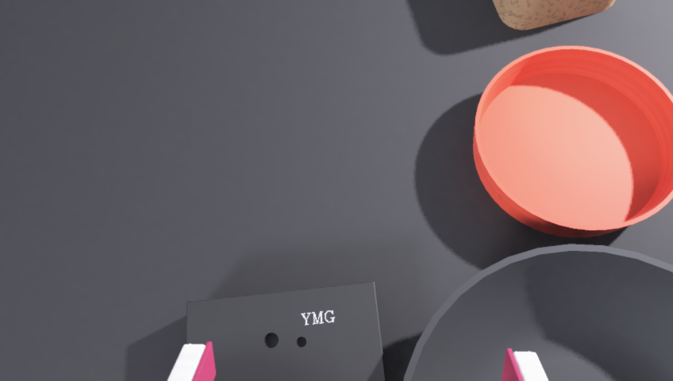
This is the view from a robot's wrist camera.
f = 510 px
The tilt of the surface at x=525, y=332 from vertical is 61°.
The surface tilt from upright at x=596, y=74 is 8°.
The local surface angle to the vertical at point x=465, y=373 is 54°.
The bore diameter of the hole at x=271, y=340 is 0.7 centimeters.
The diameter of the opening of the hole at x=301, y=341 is 0.5 centimeters.
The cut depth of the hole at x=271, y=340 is 0.5 centimeters.
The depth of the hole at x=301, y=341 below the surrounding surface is 0.5 centimeters.
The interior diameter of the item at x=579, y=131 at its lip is 10.0 centimeters.
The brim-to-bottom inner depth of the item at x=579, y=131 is 1.9 centimeters.
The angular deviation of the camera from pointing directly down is 21°.
